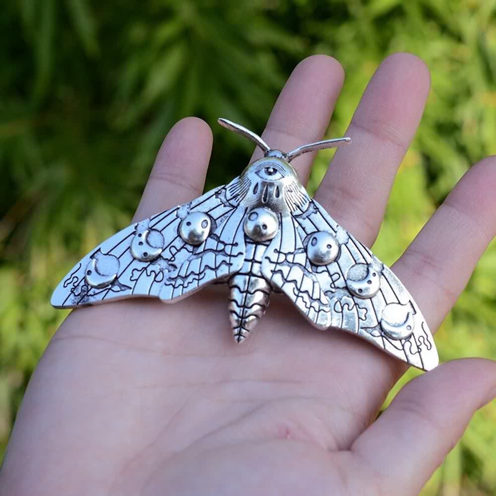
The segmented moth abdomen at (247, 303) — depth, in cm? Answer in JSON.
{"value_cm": 19.4}
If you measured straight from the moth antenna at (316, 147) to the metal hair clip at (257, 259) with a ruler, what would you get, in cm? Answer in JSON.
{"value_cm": 3.7}
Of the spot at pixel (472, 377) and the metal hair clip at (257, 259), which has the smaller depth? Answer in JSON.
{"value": "spot at pixel (472, 377)"}
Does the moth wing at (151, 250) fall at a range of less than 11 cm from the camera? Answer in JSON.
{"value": false}
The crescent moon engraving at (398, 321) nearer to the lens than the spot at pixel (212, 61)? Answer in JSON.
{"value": true}
